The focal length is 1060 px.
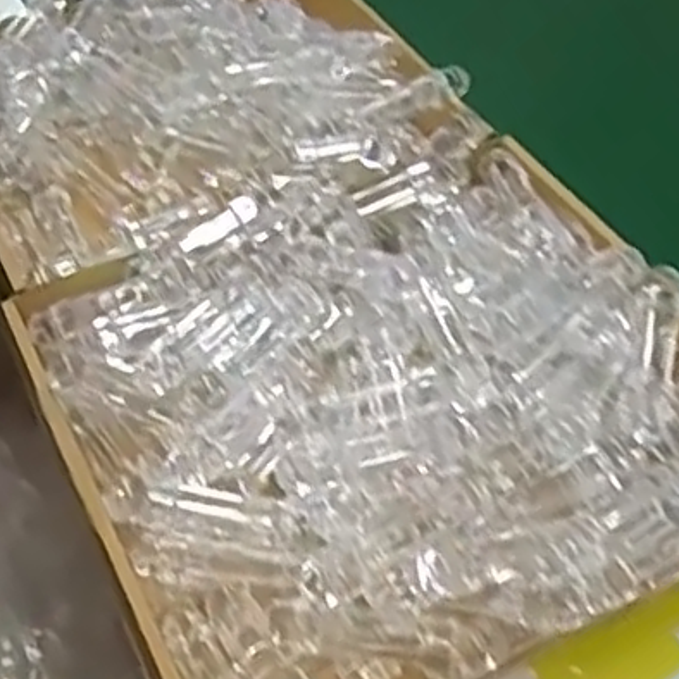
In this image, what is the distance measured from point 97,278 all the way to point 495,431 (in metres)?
0.22

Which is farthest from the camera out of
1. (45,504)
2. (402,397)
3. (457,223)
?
(45,504)

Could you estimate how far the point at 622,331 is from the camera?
522mm

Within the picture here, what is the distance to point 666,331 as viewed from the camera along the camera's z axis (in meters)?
0.54

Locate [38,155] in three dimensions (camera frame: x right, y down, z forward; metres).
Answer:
(-0.193, -0.118, 0.661)

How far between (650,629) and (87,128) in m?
0.47

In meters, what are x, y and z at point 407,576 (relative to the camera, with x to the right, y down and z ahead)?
(0.029, 0.102, 0.459)

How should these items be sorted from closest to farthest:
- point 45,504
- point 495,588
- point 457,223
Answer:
point 495,588 < point 457,223 < point 45,504

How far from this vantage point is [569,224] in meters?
0.61

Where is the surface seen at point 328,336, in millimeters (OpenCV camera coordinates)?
(-6, -1, 537)

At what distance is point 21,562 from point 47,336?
280mm

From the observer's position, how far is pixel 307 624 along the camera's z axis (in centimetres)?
45.0

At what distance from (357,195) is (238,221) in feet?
0.23

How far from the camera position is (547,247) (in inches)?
22.26

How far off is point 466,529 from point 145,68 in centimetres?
41.8

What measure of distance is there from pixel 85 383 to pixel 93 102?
271 mm

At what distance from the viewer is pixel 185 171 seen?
69.2cm

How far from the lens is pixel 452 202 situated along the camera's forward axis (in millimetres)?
583

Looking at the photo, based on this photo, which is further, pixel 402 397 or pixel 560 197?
pixel 560 197

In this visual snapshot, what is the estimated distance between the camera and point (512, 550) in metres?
0.46

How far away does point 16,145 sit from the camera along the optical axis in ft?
2.15

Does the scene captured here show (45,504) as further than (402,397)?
Yes

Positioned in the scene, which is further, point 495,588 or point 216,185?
point 216,185
